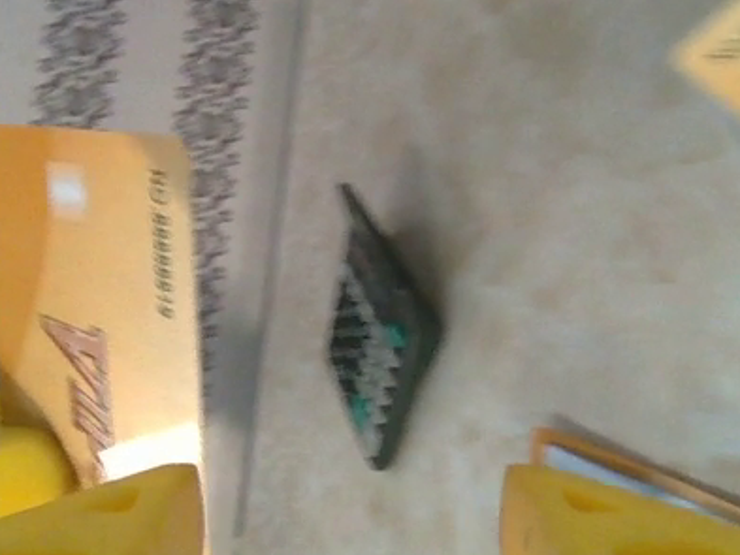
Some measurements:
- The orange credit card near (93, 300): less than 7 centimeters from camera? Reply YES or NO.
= NO
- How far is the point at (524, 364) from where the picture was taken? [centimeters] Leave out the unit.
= 35.2
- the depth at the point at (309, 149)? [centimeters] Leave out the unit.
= 66.1
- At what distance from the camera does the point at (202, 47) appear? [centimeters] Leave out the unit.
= 74.2
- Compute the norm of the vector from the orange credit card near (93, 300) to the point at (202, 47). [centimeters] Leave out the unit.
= 66.7
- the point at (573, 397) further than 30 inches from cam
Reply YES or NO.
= NO
